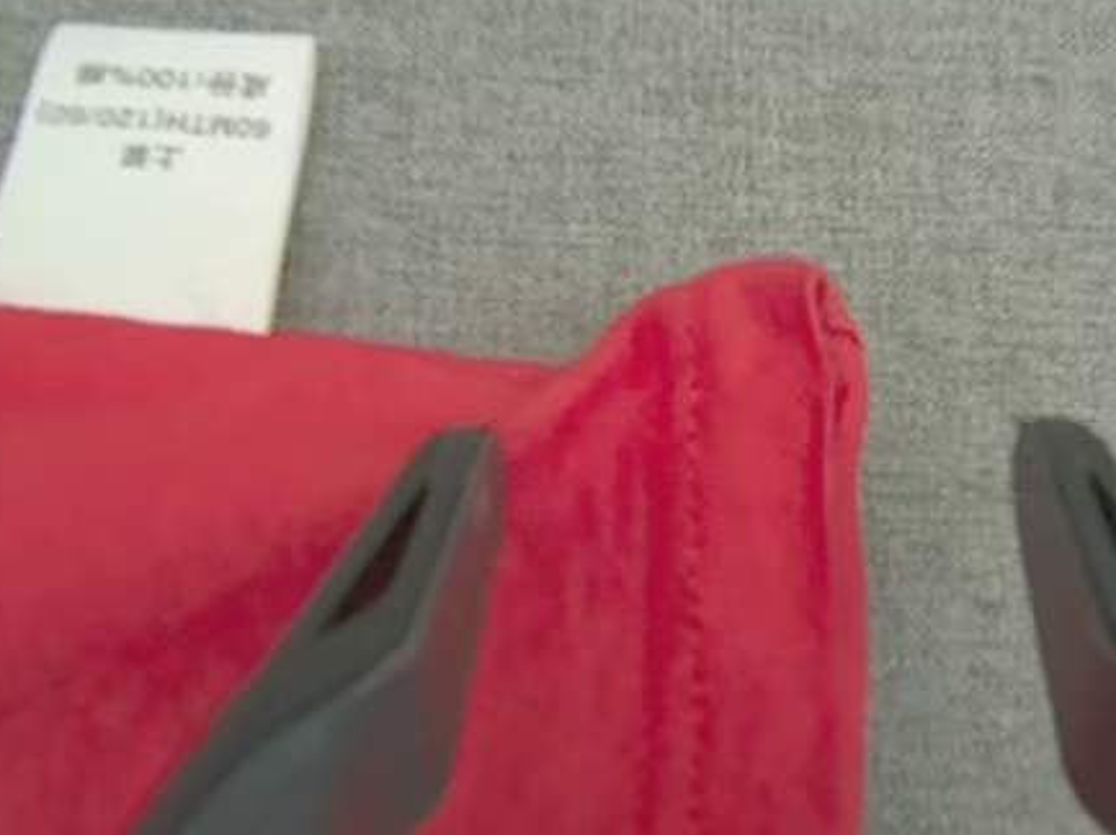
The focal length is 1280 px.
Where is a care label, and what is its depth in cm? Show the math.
Position in the image: (148, 173)
Endpoints: (10, 153), (297, 185)
Apparent size = √((297 - 10)² + (185 - 153)²) = 289 px
True size ≈ 2.7 cm
Distance = focal length × true size / apparent size = 1280 × 2.7 / 289 = 12.0 cm
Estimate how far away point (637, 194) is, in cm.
13.1
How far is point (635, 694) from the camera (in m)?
0.109
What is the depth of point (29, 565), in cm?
10.5
